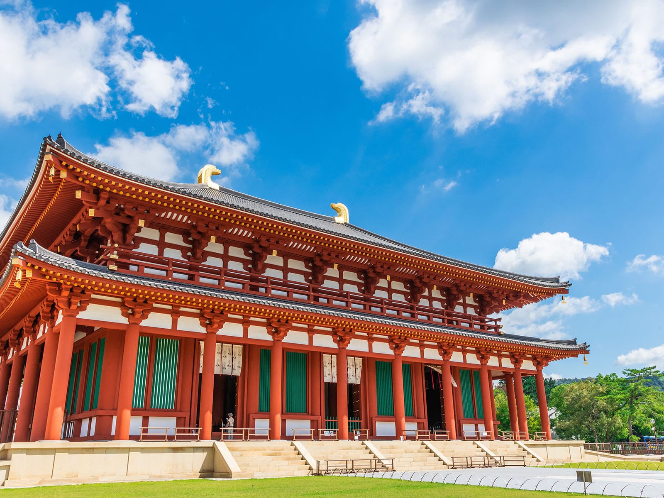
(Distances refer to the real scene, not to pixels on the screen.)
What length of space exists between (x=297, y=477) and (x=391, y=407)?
29.2 ft

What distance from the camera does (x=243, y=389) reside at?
19322 mm

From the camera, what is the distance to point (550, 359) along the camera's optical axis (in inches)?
1086

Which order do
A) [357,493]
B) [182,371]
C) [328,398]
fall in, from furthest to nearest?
[328,398], [182,371], [357,493]

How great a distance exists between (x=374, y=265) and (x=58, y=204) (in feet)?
42.5

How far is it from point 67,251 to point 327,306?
10.4 m

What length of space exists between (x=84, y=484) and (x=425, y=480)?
346 inches

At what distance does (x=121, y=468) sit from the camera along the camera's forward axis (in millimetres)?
14152

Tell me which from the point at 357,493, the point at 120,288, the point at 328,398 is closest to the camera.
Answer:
the point at 357,493

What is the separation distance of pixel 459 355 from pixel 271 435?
1091 cm

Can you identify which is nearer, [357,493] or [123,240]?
[357,493]

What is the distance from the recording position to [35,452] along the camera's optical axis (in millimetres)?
13131

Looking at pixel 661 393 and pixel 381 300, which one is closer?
pixel 381 300

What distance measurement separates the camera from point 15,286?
15414mm

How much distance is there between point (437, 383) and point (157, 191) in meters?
17.1

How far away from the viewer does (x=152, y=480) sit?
1426 centimetres

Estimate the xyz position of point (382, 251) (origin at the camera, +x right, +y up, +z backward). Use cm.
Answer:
(217, -10, -2184)

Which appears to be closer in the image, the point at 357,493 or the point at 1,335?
the point at 357,493

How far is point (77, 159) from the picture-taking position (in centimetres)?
1503

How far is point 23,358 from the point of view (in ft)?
72.2

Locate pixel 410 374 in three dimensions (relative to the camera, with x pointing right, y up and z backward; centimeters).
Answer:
(374, -595, -2426)

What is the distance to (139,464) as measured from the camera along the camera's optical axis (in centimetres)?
1443

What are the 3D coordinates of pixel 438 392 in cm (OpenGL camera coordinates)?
(543, -735, -2609)
